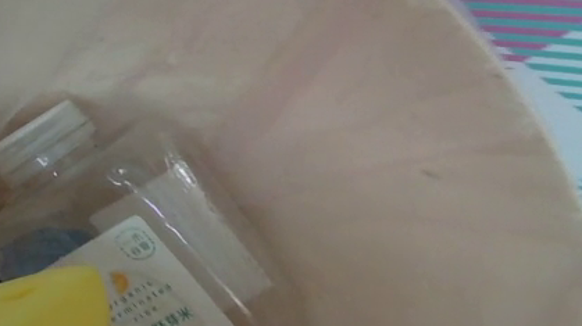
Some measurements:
<question>From the camera, how far is the white-labelled bottle at x=135, y=308 in mm? A rough figure will do. Reply in plain English.</question>
<answer>Around 239 mm.</answer>
<question>Tell me if the white-labelled bottle at x=135, y=308 is further right than the fingers. (Y/N)</question>
<answer>N</answer>
<question>Give me the fingertip distance to the bin at x=385, y=169. In mm, please. A rough figure will do. Reply in plain English.</question>
<answer>I estimate 135 mm.</answer>
<question>Estimate the vertical offset, in the gripper's own frame, from the end-effector axis to the white-labelled bottle at x=135, y=308. In mm, please. A rough figure will do. Reply in plain English.</question>
<answer>Offset is 120 mm down.</answer>
